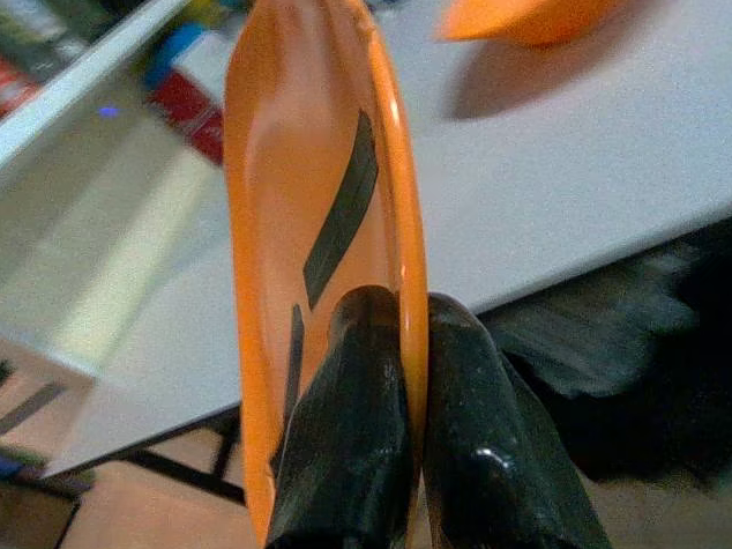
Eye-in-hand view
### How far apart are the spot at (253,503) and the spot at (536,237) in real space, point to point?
Taking depth into account, the spot at (253,503) and the spot at (536,237) are 191 mm apart.

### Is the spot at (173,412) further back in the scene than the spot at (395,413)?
Yes.

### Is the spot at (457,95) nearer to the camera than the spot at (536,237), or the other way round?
Between the spot at (536,237) and the spot at (457,95), the one more in the foreground is the spot at (536,237).

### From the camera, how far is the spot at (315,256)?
The depth of the spot at (315,256) is 151 mm.

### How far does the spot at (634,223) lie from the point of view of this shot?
The camera depth at the spot at (634,223) is 213 mm.

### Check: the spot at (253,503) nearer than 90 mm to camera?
No.

